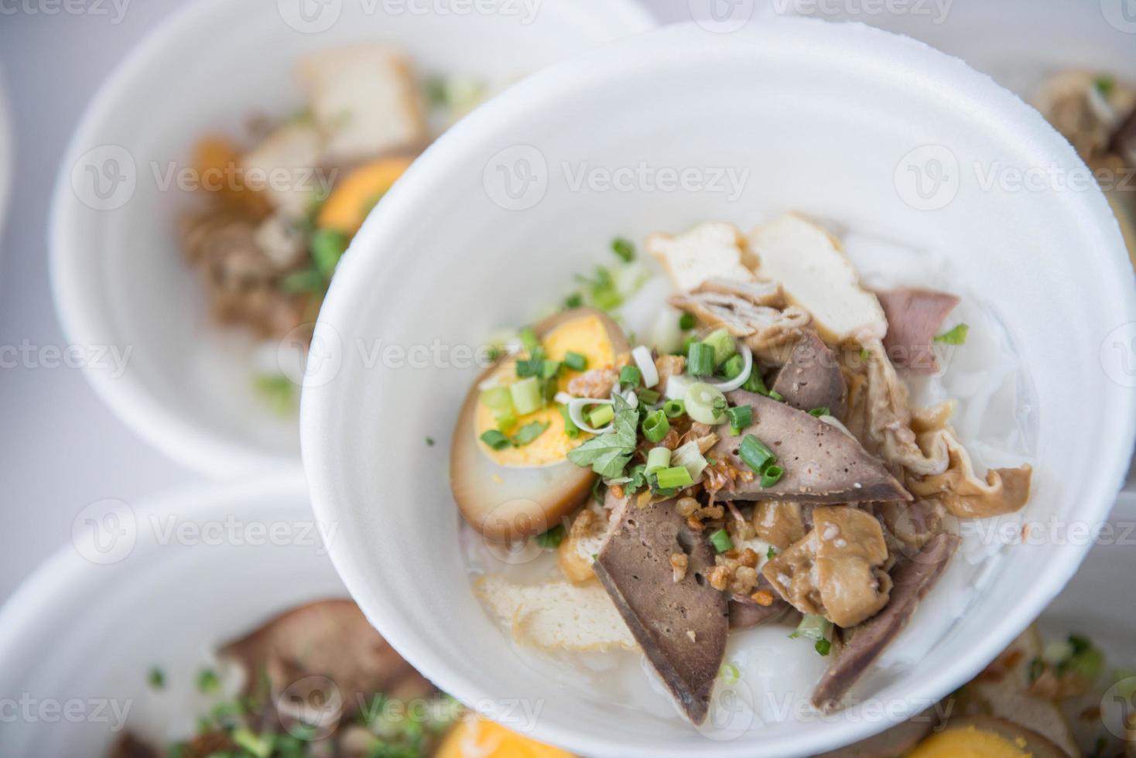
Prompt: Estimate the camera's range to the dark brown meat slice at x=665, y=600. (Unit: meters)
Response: roughly 0.237 meters

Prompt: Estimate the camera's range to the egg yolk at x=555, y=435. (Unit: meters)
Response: roughly 0.255 meters

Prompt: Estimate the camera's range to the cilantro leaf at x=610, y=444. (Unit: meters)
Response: roughly 0.241 meters

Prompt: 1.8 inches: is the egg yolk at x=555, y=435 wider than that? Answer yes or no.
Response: no

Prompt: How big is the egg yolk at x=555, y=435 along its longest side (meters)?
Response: roughly 0.039 meters

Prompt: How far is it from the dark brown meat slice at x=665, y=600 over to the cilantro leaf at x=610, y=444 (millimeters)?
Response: roughly 34 millimeters

